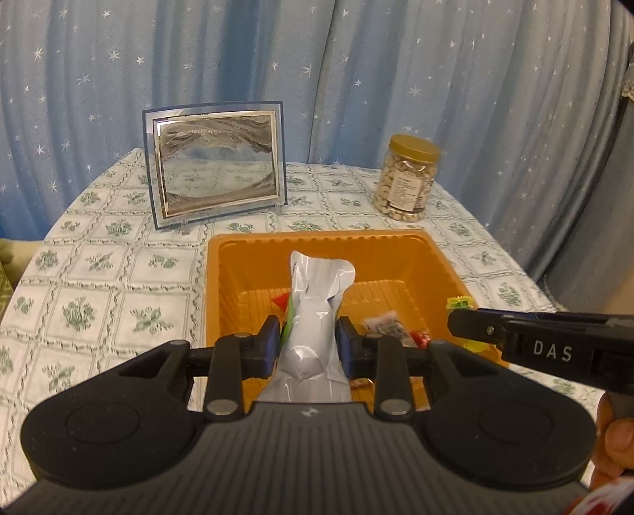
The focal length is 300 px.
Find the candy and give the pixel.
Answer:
[460, 303]

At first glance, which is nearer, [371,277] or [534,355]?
[534,355]

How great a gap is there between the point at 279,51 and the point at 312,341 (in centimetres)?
57.8

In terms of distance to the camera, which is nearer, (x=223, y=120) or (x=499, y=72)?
(x=223, y=120)

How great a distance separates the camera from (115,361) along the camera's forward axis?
23.3 cm

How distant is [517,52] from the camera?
0.560m

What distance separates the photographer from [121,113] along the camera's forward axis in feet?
1.735

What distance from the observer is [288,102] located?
1.898ft

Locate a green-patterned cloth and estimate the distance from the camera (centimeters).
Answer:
(111,285), 30.1 centimeters

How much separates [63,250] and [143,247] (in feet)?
0.462

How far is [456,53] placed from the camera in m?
0.534

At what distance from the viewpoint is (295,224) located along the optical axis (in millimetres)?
457

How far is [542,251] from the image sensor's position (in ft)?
3.473

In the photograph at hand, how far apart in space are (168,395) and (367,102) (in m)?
0.762

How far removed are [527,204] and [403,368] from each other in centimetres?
130.7

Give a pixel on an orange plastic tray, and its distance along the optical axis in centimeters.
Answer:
(420,254), 35.7 centimeters

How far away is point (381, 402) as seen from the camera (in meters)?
0.062

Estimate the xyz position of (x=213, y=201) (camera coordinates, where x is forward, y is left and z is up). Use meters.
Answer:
(0.415, 0.141, 0.072)

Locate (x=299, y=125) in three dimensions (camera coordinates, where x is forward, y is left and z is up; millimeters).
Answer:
(620, 22, 280)
